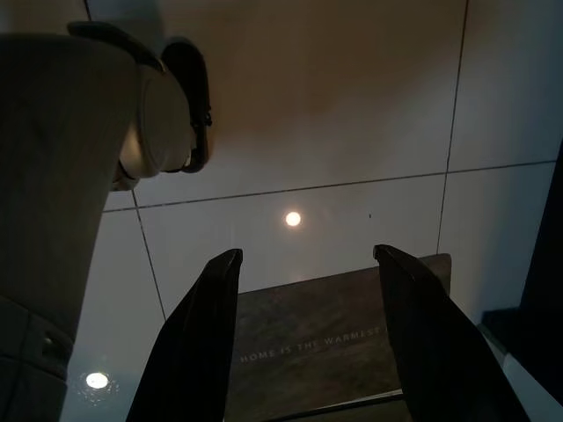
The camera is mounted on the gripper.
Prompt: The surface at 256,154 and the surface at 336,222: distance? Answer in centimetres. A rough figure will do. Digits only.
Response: 20

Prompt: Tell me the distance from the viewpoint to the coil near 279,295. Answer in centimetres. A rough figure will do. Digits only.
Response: Not visible

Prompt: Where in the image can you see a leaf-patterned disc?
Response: No leaf-patterned disc in view

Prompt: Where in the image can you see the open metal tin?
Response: Not in view

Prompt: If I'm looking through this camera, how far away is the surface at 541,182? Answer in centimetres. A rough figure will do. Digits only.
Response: 69

